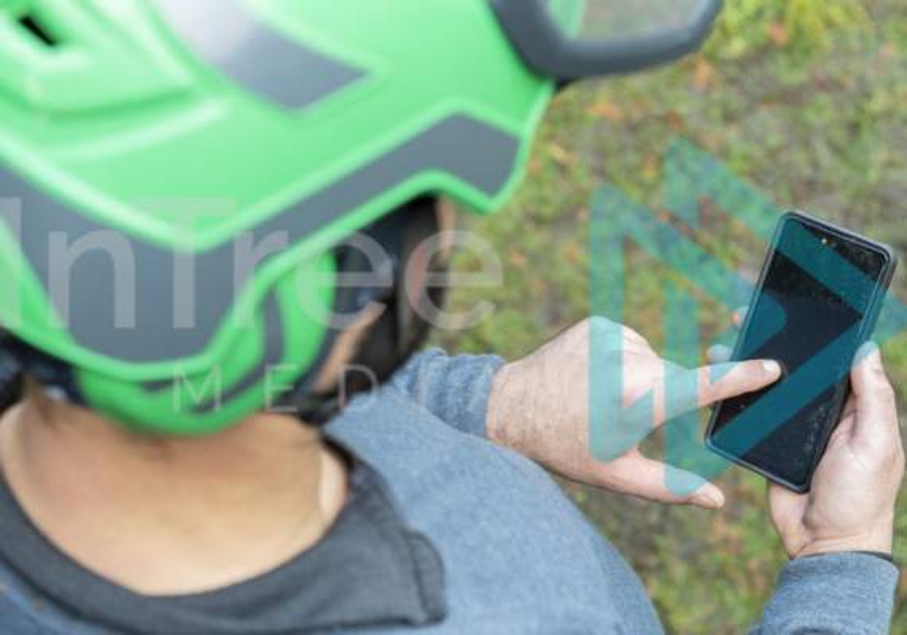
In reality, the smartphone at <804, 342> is 0.064 meters wide.
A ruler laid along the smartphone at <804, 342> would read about 0.145 meters.
